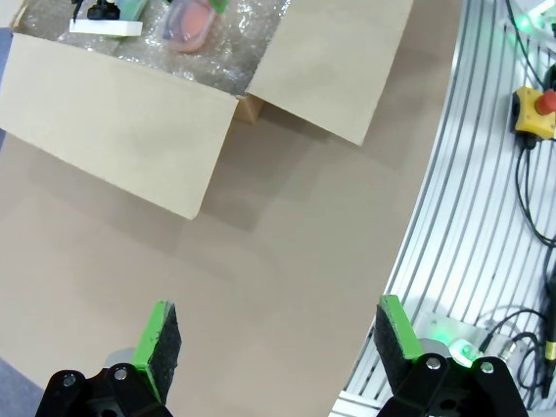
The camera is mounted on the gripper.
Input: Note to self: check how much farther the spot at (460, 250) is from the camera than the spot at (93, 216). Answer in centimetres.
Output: ~12.3 cm.
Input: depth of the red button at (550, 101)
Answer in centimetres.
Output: ~44.6 cm.
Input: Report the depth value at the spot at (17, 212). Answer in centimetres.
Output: ~42.5 cm.
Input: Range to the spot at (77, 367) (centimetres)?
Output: ~41.5 cm.
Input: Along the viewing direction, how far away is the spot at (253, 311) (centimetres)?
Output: ~41.0 cm.
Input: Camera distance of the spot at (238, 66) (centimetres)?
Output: ~40.8 cm.
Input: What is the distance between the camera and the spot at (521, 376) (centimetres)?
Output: ~52.3 cm.
